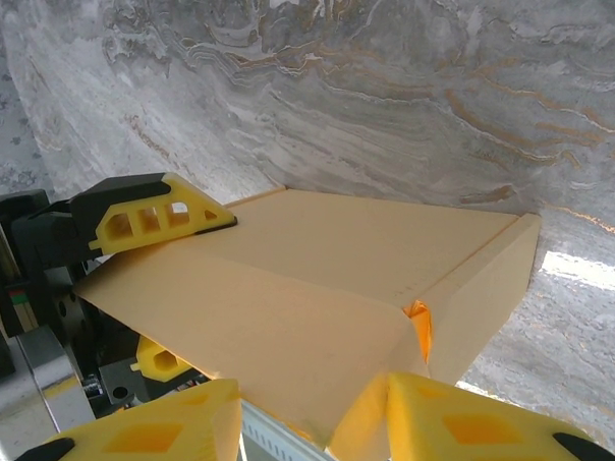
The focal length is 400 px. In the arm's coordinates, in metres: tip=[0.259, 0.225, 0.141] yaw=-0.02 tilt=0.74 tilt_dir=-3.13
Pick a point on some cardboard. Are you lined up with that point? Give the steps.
Cardboard: at (286, 302)
Going straight down, the gripper lands at: (311, 395)
Gap right in the picture ~ -0.026 m
Gap up in the picture ~ 0.005 m
Picture right, in the arm's axes = (cos(yaw), sin(yaw)) = (cos(-0.02), sin(-0.02)) = (1.000, -0.020)
Picture up, in the arm's axes = (-sin(yaw), cos(yaw)) = (0.020, 1.000)
Move = gap right * picture right + gap up * picture up = -0.026 * (1.000, -0.020) + 0.005 * (0.020, 1.000) = (-0.026, 0.006) m
New position = tip + move = (0.259, 0.225) + (-0.026, 0.006) = (0.233, 0.231) m
Length of the move = sqrt((-0.026)**2 + 0.006**2) = 0.027 m
Lined up (within 0.02 m)? 0.027 >= 0.02, so no
